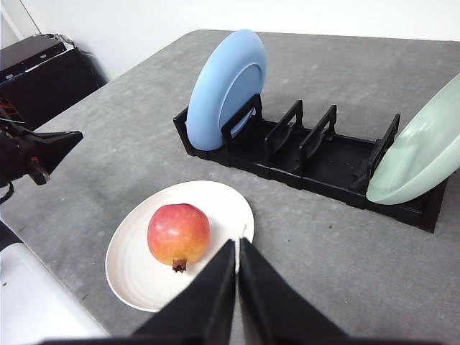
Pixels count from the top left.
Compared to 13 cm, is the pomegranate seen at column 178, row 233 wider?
no

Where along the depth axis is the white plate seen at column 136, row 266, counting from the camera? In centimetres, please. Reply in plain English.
The camera is separated from the white plate seen at column 136, row 266 by 42.6 cm.

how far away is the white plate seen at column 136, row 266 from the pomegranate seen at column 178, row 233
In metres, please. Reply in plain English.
Measured in 3D, the distance from the pomegranate seen at column 178, row 233 to the white plate seen at column 136, row 266 is 0.095 m.

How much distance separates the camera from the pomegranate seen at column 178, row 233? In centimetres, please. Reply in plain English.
The camera sees the pomegranate seen at column 178, row 233 at a depth of 37.7 cm.

